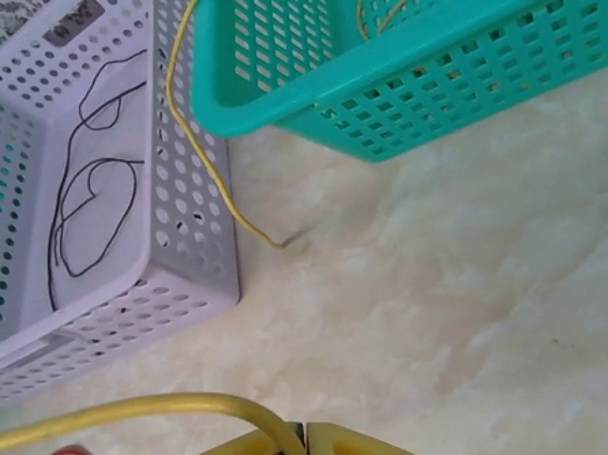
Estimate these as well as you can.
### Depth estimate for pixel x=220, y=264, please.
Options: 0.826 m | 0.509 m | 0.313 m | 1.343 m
0.313 m

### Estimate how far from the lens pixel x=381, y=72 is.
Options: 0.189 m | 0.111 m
0.189 m

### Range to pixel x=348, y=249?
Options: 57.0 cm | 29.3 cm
29.3 cm

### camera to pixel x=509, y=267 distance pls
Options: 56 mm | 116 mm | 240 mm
240 mm

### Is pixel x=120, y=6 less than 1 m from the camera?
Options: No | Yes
Yes

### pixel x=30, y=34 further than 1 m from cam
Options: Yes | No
No

